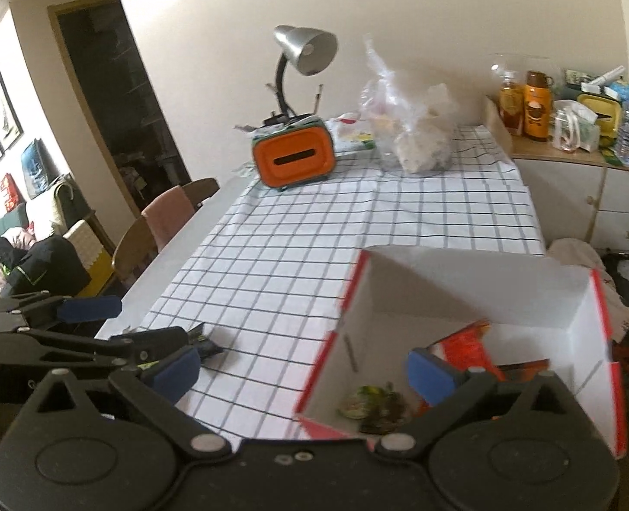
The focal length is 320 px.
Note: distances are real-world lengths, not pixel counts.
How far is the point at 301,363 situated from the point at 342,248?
0.23m

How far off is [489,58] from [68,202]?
2.35m

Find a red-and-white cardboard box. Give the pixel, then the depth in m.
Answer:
(463,284), 0.345 m

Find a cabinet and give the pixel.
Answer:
(580, 175)

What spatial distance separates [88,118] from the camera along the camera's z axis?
5.584 feet

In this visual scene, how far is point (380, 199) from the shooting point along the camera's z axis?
65.1 centimetres

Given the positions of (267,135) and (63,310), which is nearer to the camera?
(63,310)

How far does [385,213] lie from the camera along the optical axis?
0.61 m

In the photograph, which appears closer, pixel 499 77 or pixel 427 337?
pixel 427 337

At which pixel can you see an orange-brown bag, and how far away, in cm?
(524, 368), 26.4 cm

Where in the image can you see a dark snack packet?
(206, 348)

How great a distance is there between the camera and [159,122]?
2826 mm

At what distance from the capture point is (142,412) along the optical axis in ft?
0.19

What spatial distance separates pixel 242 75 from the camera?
1036 millimetres

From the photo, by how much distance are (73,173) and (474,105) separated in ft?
7.38

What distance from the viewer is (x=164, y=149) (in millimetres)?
3044

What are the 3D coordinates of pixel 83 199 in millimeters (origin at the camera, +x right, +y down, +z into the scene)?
(-1560, -409, 1756)

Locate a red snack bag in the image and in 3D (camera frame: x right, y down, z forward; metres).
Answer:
[467,344], at (0.160, 0.090, 0.298)

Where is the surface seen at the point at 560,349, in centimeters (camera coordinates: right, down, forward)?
(30.2, 10.8, 29.7)

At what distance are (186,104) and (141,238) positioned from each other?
0.68 meters

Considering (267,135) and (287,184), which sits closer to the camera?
(267,135)

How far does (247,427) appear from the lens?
1.093 feet
